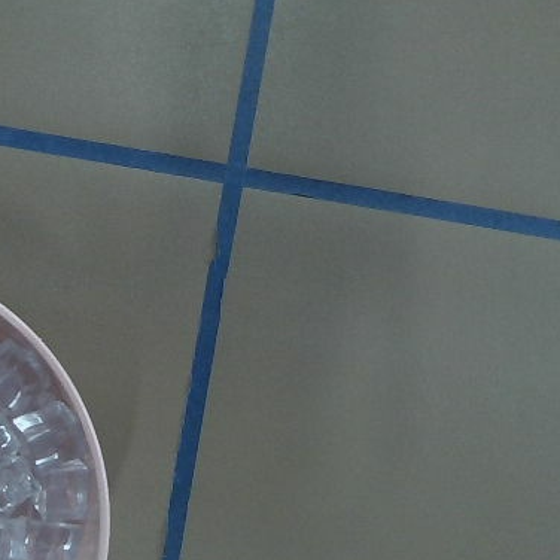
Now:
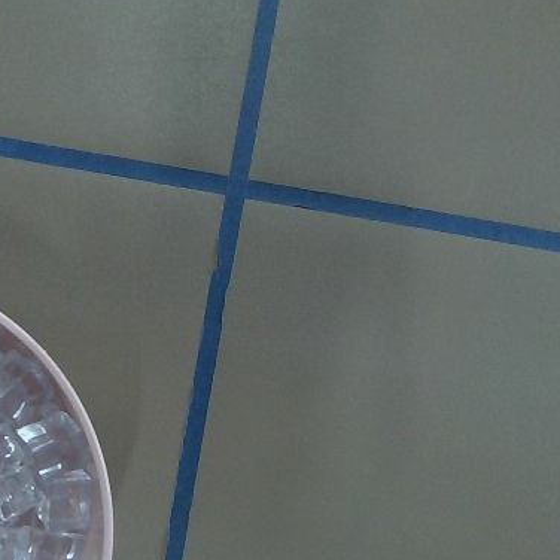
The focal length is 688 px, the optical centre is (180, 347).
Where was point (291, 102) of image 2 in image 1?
[289, 89]
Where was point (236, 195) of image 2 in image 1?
[234, 183]
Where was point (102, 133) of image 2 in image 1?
[98, 121]
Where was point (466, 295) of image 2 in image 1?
[467, 284]
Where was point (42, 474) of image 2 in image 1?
[38, 464]
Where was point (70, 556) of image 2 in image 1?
[67, 547]
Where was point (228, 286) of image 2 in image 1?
[226, 275]
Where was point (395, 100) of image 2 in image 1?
[394, 87]
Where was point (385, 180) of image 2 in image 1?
[384, 168]
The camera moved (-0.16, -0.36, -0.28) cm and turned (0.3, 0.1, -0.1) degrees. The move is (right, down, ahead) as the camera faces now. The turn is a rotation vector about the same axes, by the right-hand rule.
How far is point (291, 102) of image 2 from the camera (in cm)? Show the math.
Same point in image 1: (289, 89)
Lens distortion: small
Without the rotation = (289, 89) rotated by (-0.3, -0.1, 0.1) degrees = (288, 93)
Parallax in y = 93 - 102 = -9 px, too small to triangulate
Estimated depth ≈ 36.0 cm
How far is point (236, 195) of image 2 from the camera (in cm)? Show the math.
Same point in image 1: (234, 183)
Lens distortion: small
Without the rotation = (234, 183) rotated by (-0.3, -0.1, 0.1) degrees = (233, 187)
Parallax in y = 187 - 195 = -8 px, too small to triangulate
Estimated depth ≈ 35.9 cm
